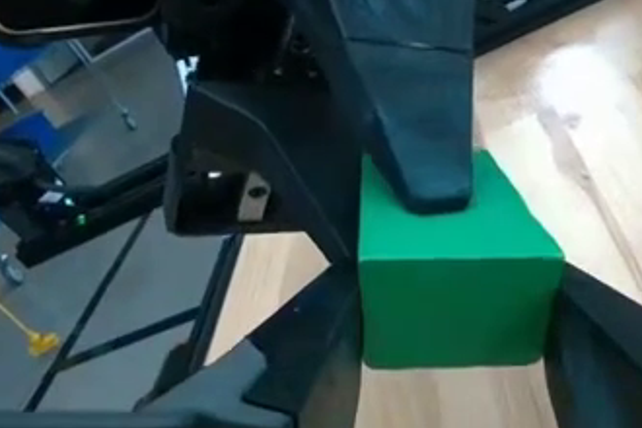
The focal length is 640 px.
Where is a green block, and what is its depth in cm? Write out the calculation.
Location: (458, 271)
Endpoints: (358, 263), (560, 256)
Size in pixels = √((560 - 358)² + (263 - 256)²) = 202 px
True size ≈ 2.9 cm
Distance = focal length × true size / size in pixels = 640 × 2.9 / 202 = 9.2 cm
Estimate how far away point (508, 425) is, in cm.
22.6
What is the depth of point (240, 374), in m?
0.066
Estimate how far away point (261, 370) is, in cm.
6.7
